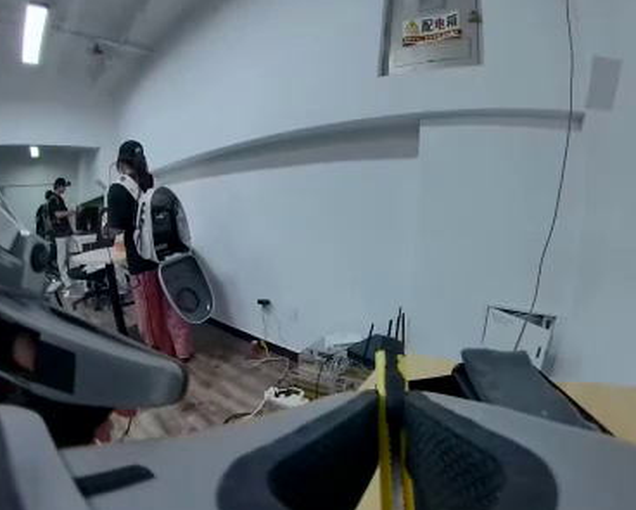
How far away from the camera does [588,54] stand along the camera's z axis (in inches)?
17.36

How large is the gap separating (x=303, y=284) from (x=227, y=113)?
4.339 feet

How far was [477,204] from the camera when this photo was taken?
2.929ft

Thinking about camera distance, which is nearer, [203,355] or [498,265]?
[498,265]

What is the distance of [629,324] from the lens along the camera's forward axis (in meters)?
0.400

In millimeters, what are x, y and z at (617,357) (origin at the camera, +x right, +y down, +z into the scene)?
(899, 323, 430)

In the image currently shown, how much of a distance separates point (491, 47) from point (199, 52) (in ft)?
7.926

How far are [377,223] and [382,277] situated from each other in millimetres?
278

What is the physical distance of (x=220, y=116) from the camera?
184.3cm

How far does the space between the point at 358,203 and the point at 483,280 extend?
0.743 metres

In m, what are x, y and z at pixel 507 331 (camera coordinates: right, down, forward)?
(0.723, 0.302, 0.812)

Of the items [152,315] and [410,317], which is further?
[152,315]

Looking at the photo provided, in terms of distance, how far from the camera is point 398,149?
118.8cm

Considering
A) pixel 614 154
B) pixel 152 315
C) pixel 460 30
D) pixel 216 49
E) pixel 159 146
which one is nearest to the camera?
pixel 614 154

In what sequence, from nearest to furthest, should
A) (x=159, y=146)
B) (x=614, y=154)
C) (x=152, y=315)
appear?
(x=614, y=154) → (x=152, y=315) → (x=159, y=146)

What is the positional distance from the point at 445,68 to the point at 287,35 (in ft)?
3.478

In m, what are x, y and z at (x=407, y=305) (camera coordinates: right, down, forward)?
(0.434, 0.251, 1.222)

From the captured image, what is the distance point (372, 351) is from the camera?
1099 millimetres

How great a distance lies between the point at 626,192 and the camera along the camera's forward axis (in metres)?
0.427

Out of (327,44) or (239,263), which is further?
(239,263)

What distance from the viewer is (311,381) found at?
3.964ft

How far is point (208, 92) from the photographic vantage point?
1946 mm

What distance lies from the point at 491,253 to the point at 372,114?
0.807 meters
